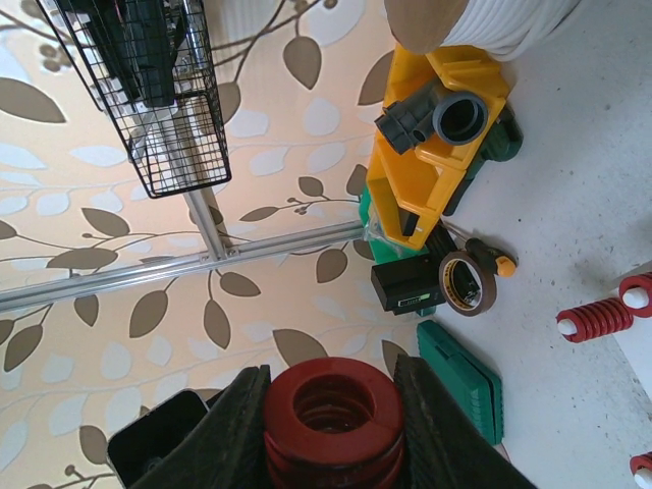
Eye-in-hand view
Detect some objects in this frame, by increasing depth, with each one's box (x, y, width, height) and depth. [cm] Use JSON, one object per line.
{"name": "black wire basket", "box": [40, 0, 191, 198], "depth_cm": 29.7}
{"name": "white cable spool", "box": [385, 0, 204, 61], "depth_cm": 36.0}
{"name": "gray pipe fitting", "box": [375, 78, 113, 77], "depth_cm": 45.3}
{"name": "screwdriver", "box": [441, 221, 76, 57], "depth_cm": 51.3}
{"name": "brown tape roll", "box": [439, 251, 58, 66], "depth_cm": 55.8}
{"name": "green plastic case", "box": [417, 320, 87, 125], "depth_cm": 59.2}
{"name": "yellow plastic bin", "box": [367, 45, 143, 205], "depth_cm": 63.6}
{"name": "black box", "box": [371, 255, 74, 60], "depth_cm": 69.3}

